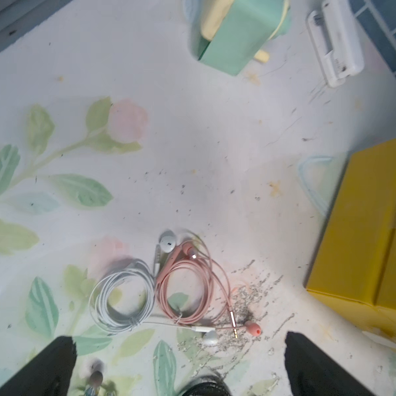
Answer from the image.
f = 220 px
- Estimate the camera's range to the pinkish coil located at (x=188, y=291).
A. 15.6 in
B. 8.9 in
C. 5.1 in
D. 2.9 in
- B.
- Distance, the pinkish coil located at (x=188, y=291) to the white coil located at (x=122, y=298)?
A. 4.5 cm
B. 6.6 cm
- B.
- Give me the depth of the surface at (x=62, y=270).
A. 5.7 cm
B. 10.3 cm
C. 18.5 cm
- C.
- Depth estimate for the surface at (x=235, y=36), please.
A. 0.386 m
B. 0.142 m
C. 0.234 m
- C.
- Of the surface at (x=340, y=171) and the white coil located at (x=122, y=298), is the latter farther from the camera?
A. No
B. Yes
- A.
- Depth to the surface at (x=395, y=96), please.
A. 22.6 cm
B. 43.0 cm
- B.
